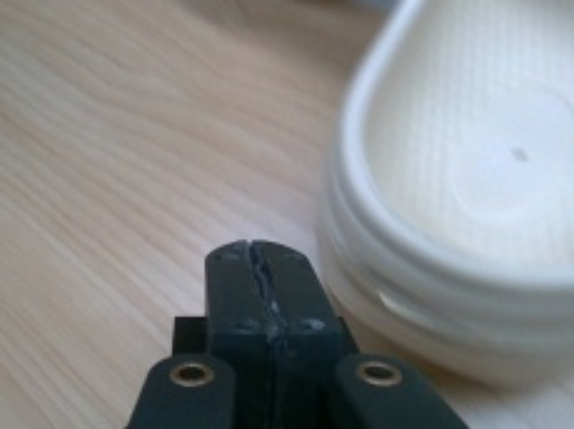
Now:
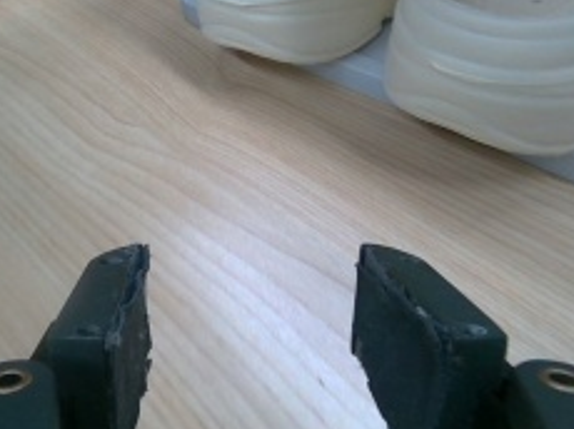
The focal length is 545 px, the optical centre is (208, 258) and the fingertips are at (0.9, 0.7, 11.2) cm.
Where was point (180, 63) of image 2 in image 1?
out of view
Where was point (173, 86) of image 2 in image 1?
[185, 24]
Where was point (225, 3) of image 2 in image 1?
out of view
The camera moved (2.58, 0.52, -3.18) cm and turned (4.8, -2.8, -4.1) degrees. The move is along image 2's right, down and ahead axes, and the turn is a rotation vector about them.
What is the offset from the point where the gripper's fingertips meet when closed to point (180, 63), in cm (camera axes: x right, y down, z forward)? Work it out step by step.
Same point in image 1: out of view, so can't triangulate
Estimated depth ~ 28.1 cm
Right of the camera = (x - centre x) * depth / focal length = (180 - 208) * 28.1 / 545 = -1.4 cm
Down from the camera = (y - centre y) * depth / focal length = (63 - 258) * 28.1 / 545 = -10.1 cm
From the fingertips = (right, down, depth) - fingertips = (-1.4, -10.1, 28.1) - (0.9, 0.7, 11.2) = (-2.3, -10.8, 16.9) cm
Is that point where the fingertips would close? no
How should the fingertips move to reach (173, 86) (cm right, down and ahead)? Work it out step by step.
Same point in image 1: (185, 24)
Lens distortion: small
Without the rotation = (185, 24) rotated by (-4.8, 2.8, 4.1) degrees = (227, 76)
Parallax in x = 227 - 173 = 54 px
Pixels from centre = 227 - 208 = 19 px
Depth = (focal length * move right - pixels from centre * move ahead) / parallax = (545 * 2.58 - 19 * (-3.18)) / 54 = (1406.1 - (-60.42)) / 54 = 1466.52 / 54 = 27.2 cm
Right of the camera = (x - centre x) * depth / focal length = (173 - 208) * 27.2 / 545 = -1.7 cm
Down from the camera = (y - centre y) * depth / focal length = (86 - 258) * 27.2 / 545 = -8.6 cm
From the fingertips = (right, down, depth) - fingertips = (-1.7, -8.6, 27.2) - (0.9, 0.7, 11.2) = (-2.6, -9.3, 16.0) cm
Is that point where the fingertips would close? no
